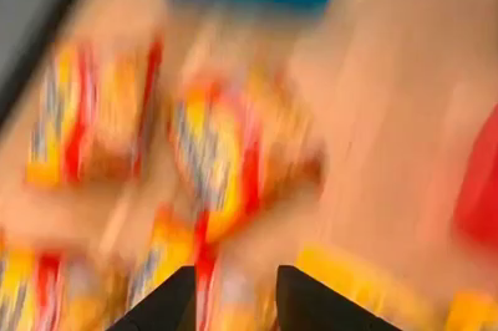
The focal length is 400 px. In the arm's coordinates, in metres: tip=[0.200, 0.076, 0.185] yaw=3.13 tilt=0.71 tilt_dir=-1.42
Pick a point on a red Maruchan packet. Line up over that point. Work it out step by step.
Red Maruchan packet: pixel (98, 83)
Where the gripper would land: (250, 326)
Offset right in the picture ≈ -0.113 m
Offset up in the picture ≈ 0.192 m
Picture right, in the arm's axes = (cos(yaw), sin(yaw)) = (cos(3.13), sin(3.13)) = (-1.000, 0.012)
Picture up, in the arm's axes = (-sin(yaw), cos(yaw)) = (-0.012, -1.000)
Move = offset right * picture right + offset up * picture up = -0.113 * (-1.000, 0.012) + 0.192 * (-0.012, -1.000) = (0.111, -0.193) m
New position = tip + move = (0.200, 0.076) + (0.111, -0.193) = (0.311, -0.117) m
Distance to move = sqrt(0.111^2 + (-0.193)^2) = 0.223 m
Lined up already (within 0.02 m)? 0.223 >= 0.02, so no
